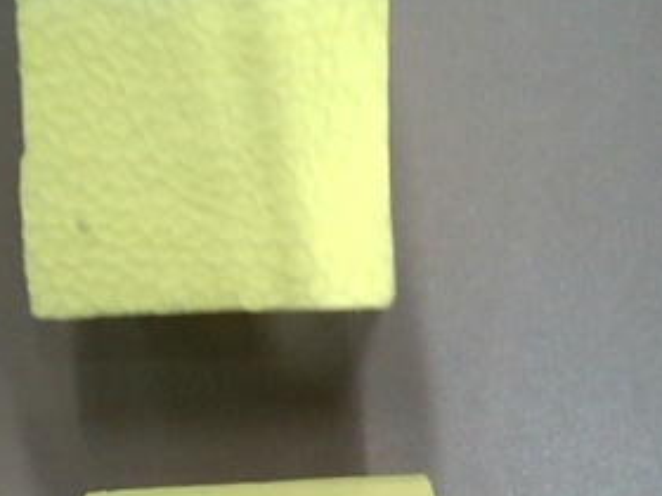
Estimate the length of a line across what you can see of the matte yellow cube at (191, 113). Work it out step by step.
Actual span ~ 5.8 cm
Edges: (25, 119), (386, 108)
Apparent span = sqrt((386 - 25)**2 + (119 - 108)**2) = 361 px
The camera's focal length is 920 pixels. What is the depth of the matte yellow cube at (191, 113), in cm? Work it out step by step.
Distance = focal length * actual span / apparent span = 920 * 5.8 / 361 = 14.8 cm
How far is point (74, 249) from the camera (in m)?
0.15
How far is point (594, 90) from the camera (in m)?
0.20
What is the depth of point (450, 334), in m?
0.21
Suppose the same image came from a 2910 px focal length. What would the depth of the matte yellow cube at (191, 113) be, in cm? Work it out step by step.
Distance = focal length * actual span / apparent span = 2910 * 5.8 / 361 = 46.8 cm
